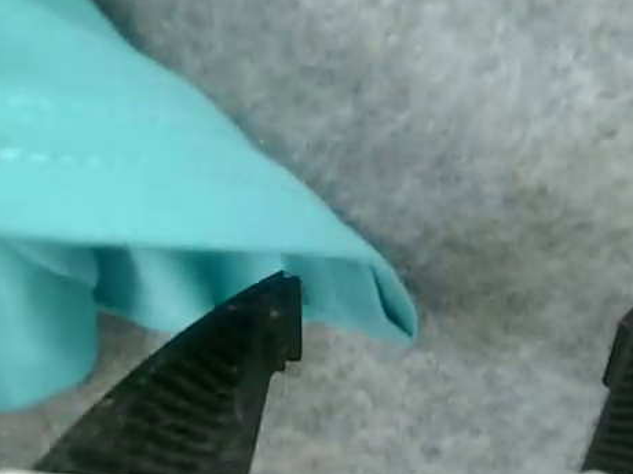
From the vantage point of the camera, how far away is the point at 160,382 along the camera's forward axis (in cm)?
9.8

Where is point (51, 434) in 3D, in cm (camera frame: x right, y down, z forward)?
(-6.5, 4.9, 16.0)

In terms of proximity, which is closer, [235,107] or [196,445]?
[196,445]

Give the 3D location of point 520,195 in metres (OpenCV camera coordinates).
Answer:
(0.040, -0.008, 0.119)

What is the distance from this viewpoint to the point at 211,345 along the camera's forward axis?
107 millimetres

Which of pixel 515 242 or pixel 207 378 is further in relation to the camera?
pixel 515 242

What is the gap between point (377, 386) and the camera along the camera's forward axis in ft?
0.469

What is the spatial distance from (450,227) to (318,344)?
0.040 metres

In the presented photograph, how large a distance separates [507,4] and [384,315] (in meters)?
0.065

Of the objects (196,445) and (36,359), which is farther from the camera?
(36,359)

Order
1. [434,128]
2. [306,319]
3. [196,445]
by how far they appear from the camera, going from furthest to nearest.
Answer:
1. [306,319]
2. [434,128]
3. [196,445]

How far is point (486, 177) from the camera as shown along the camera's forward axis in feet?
0.388

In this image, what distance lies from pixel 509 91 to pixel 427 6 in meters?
0.021

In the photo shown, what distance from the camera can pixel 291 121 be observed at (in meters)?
0.118

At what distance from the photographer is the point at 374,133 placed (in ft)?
0.383

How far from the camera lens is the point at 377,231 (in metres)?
0.125

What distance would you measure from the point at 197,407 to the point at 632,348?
0.072 meters

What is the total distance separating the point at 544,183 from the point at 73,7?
9.0cm

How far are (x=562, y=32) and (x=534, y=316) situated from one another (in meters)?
0.058

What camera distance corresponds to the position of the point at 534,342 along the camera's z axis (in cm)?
13.4

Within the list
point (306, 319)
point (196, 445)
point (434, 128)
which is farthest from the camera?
point (306, 319)

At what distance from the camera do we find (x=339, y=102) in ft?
0.377

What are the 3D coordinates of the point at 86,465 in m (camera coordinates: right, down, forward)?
(-0.030, 0.030, 0.084)
